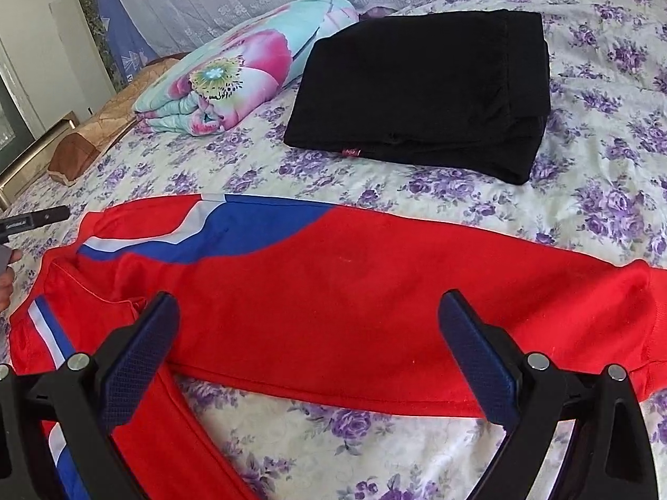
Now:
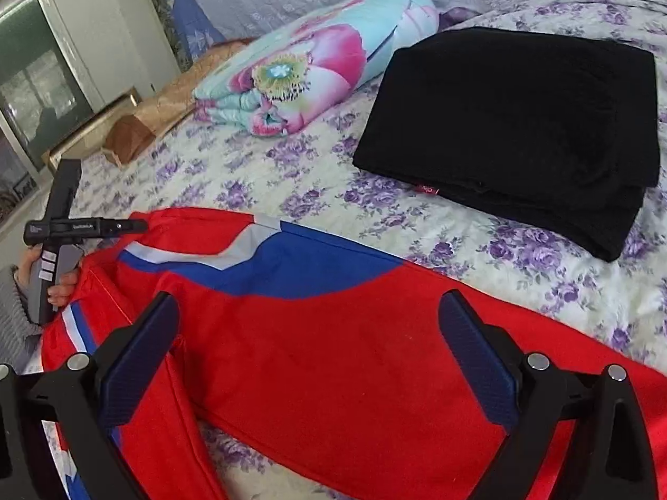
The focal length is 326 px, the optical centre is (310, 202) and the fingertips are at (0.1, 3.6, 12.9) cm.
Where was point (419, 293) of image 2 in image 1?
[352, 227]
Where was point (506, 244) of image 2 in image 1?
[423, 182]
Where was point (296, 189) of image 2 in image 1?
[236, 171]
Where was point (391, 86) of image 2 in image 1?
[313, 70]
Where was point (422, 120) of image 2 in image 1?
[341, 94]
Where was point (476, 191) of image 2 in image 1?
[393, 144]
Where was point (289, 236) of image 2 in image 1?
[234, 204]
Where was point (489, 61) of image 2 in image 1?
[394, 39]
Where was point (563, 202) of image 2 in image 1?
[469, 139]
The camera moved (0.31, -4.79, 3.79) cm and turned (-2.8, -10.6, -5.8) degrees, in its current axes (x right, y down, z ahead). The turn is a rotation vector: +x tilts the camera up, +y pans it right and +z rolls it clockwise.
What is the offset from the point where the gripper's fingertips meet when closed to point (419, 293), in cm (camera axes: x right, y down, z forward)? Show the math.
Same point in image 1: (352, 227)
Lens distortion: too large to triangulate
Depth ≈ 20.2 cm
Right of the camera ≈ 7.2 cm
Down from the camera ≈ 6.0 cm
From the fingertips = (right, down, depth) - fingertips = (7.2, 6.0, 20.2) - (0.1, 3.6, 12.9) = (7.1, 2.4, 7.3) cm
Between the fingers? no
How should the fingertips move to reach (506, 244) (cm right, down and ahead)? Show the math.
Same point in image 1: (423, 182)
Lens distortion: too large to triangulate
Depth ≈ 20.6 cm
Right of the camera ≈ 14.4 cm
Down from the camera ≈ 3.1 cm
From the fingertips = (right, down, depth) - fingertips = (14.4, 3.1, 20.6) - (0.1, 3.6, 12.9) = (14.3, -0.5, 7.7) cm
Between the fingers? no
